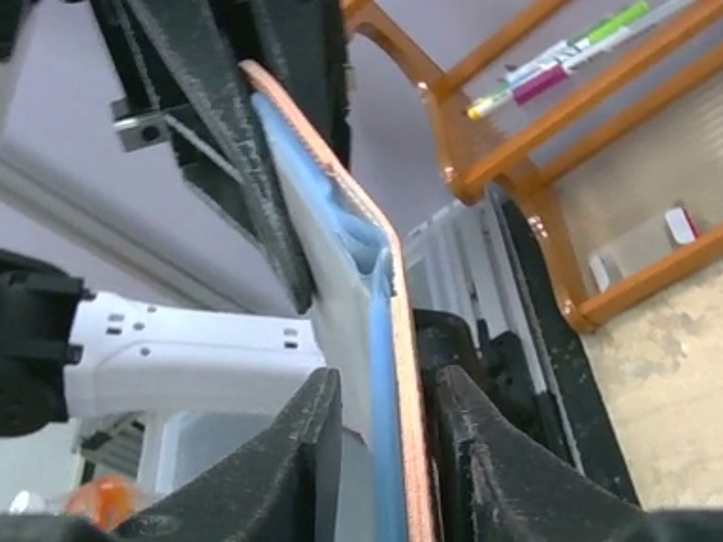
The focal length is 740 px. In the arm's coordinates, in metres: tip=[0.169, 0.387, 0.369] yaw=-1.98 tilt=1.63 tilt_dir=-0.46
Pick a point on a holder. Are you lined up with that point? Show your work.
Holder: at (383, 309)
Where the gripper would land if lowered straight down: (385, 378)
Gap right in the image ≈ 0.016 m
Gap up in the image ≈ -0.005 m, ignoring height (the point only appears above the landing spot because of the viewpoint)
Image right, in the arm's axes = (cos(yaw), sin(yaw)) = (cos(-1.98), sin(-1.98)) = (-0.398, -0.917)
Image up, in the arm's axes = (-sin(yaw), cos(yaw)) = (0.917, -0.398)
Move = gap right · image right + gap up · image up = 0.016 · (-0.398, -0.917) + (-0.005) · (0.917, -0.398) = (-0.011, -0.013) m
Target = tip + move = (0.169, 0.387) + (-0.011, -0.013) = (0.158, 0.374) m
Length of the move = √((-0.011)² + (-0.013)²) = 0.017 m
Lined up (within 0.02 m)? 0.017 < 0.02, so yes
